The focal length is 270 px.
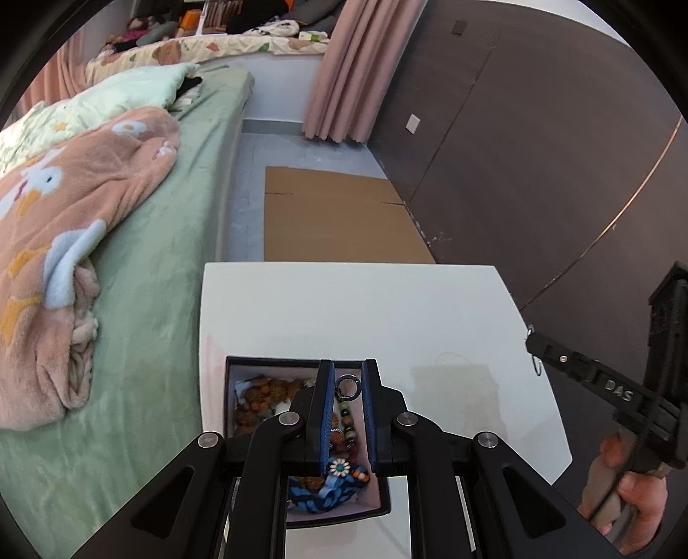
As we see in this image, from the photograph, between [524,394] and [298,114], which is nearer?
[524,394]

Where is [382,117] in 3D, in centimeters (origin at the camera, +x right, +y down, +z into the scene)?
(22.2, -110.7, 133.1)

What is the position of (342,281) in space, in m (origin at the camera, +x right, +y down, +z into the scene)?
(-0.004, -0.019, 0.298)

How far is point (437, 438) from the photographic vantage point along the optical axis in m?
0.066

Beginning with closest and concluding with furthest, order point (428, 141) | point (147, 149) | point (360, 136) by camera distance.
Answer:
point (147, 149) < point (428, 141) < point (360, 136)

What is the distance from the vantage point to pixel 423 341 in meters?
0.285

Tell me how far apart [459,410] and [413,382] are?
6.4 centimetres

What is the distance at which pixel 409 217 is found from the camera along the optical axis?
1.199 meters

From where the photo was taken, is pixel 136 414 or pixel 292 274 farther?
pixel 292 274

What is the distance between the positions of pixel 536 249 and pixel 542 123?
0.401m

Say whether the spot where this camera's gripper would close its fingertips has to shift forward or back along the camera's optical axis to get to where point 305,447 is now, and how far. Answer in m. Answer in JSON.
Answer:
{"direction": "back", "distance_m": 0.063}

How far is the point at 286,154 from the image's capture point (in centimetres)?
125.5

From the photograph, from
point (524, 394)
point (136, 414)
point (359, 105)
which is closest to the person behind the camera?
point (136, 414)

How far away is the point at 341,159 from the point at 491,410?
1454mm

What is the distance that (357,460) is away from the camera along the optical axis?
0.579 ft

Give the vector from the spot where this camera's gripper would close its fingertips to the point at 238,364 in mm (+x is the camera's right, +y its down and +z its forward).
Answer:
(-72, 9, 34)

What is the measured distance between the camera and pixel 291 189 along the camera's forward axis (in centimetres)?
108.1

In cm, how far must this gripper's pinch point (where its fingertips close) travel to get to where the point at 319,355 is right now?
11.6

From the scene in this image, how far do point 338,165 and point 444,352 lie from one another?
1.312m

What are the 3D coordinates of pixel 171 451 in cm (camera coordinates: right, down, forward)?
(-14.2, 12.4, 15.4)

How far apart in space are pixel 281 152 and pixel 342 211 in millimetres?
571

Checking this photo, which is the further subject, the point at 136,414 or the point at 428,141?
the point at 428,141

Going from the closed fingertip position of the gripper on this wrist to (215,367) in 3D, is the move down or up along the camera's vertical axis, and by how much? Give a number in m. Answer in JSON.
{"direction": "down", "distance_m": 0.025}

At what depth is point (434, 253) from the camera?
1.063 metres

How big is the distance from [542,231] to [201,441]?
83.3cm

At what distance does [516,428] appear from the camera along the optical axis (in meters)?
0.249

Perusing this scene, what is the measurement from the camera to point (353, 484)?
16.0 cm
